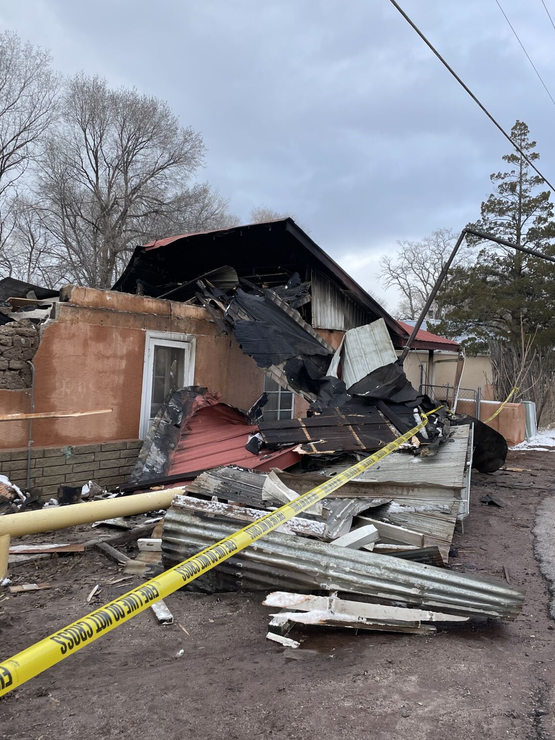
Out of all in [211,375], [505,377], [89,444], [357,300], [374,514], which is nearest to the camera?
[374,514]

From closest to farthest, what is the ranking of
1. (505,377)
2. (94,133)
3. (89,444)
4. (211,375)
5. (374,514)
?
(374,514), (89,444), (211,375), (505,377), (94,133)

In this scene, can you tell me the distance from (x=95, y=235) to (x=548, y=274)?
2173 cm

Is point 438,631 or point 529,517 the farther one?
point 529,517

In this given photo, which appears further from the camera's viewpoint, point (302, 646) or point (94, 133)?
point (94, 133)

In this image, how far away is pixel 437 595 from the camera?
138 inches

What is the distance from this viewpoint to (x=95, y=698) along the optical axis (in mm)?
2560

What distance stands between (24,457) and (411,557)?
4.50 metres

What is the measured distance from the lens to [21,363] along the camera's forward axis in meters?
6.29

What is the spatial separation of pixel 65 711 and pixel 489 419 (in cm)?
1467

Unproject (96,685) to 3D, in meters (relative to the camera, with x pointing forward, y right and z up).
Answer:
(2.69, -0.90, -1.57)

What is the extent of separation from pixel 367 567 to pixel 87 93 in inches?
1153

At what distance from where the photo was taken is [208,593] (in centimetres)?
394

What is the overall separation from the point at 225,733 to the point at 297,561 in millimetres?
1396

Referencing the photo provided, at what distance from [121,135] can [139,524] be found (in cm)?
2590

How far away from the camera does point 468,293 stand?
25768 millimetres

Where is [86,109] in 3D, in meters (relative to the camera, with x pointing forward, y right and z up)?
(26.45, -9.53, 12.99)

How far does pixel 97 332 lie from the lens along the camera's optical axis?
273 inches

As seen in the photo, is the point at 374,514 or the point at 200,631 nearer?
the point at 200,631

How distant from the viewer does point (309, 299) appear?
10.1 m

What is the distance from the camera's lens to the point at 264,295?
9046 millimetres

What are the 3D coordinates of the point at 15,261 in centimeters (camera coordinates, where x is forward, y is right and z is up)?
(2361, -1163, 481)

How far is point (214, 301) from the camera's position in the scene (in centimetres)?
882
